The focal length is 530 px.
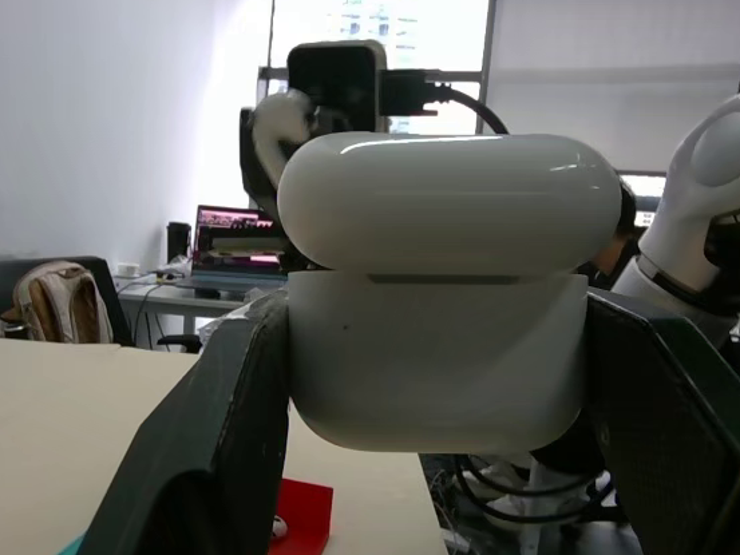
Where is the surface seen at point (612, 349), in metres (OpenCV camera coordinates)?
(0.038, 0.011, 0.082)

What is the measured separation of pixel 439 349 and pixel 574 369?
23mm

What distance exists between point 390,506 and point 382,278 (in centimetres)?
36.8

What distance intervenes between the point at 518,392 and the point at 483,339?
1.0 cm

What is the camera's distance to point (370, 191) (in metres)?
0.077

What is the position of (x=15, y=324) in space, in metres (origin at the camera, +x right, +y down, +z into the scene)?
(-0.614, 0.082, 0.909)

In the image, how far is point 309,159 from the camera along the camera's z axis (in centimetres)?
7.8

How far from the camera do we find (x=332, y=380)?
0.291ft

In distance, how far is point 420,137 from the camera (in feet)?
0.270

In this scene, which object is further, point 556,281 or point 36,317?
point 36,317

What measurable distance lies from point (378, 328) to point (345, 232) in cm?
1.8

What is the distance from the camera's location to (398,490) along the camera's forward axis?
436 mm

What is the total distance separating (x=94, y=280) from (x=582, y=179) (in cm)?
105.3

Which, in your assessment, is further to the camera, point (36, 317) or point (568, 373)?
point (36, 317)

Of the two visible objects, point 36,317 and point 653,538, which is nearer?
point 653,538

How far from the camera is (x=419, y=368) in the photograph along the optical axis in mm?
88

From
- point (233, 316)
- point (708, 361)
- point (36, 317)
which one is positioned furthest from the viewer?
point (36, 317)

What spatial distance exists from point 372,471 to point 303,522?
0.104 meters

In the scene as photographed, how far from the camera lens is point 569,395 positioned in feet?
0.283

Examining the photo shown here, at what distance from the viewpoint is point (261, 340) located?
8.1 centimetres

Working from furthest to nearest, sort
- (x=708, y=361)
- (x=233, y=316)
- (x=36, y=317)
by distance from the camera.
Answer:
(x=36, y=317), (x=233, y=316), (x=708, y=361)

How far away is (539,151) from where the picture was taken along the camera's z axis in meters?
0.077

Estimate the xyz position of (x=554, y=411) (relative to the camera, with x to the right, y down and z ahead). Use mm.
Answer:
(30, 22, 85)
